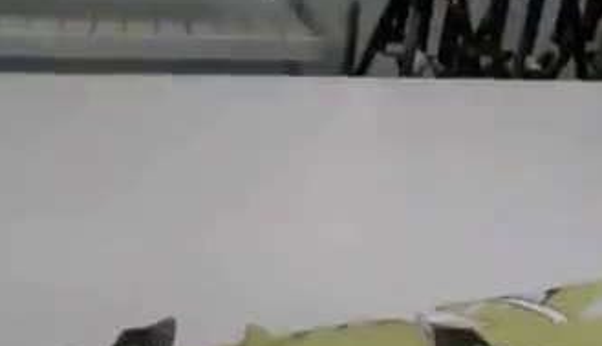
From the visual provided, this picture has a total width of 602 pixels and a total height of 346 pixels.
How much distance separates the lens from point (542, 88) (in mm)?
723

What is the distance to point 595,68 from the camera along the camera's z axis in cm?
157.9

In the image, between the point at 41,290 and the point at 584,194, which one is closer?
the point at 41,290

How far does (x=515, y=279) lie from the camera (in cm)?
35.6

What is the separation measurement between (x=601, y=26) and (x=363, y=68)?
645 mm

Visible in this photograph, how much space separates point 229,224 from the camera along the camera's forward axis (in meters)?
0.38

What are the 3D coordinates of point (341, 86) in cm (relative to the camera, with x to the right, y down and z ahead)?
(4.2, -9.4, 66.7)

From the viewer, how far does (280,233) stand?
379 millimetres

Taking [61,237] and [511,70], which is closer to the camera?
[61,237]

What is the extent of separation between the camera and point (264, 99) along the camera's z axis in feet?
2.00

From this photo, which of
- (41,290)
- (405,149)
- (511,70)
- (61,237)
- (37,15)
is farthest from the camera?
(511,70)

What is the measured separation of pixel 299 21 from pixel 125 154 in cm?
83.8

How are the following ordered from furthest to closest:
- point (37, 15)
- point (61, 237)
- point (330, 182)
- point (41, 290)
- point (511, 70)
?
point (511, 70) > point (37, 15) > point (330, 182) > point (61, 237) > point (41, 290)

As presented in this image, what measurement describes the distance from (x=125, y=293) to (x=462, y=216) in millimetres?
231

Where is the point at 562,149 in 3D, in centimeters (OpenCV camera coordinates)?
(23.2, -2.1, 55.5)

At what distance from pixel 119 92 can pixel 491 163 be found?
1.172ft

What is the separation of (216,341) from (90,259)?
9.9 cm

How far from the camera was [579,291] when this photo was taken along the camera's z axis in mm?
332

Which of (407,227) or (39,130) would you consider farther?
(39,130)

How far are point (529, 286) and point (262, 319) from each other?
15.7cm

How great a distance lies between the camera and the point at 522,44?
135.4 centimetres

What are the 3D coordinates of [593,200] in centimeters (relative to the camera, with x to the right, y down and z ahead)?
(21.6, 2.1, 46.1)

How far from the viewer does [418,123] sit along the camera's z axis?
0.58 meters
